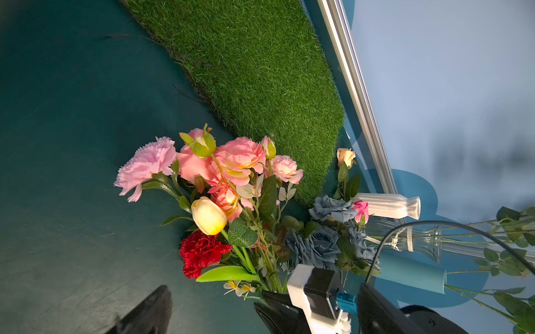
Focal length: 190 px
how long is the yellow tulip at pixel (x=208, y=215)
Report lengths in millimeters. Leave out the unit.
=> 43
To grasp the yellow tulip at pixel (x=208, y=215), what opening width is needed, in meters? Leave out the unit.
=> 0.029
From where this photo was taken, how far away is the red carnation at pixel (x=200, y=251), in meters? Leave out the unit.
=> 0.222
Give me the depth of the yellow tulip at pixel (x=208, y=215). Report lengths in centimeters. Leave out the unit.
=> 20.3
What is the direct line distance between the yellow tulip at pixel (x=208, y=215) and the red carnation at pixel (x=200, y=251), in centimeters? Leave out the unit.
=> 4.9
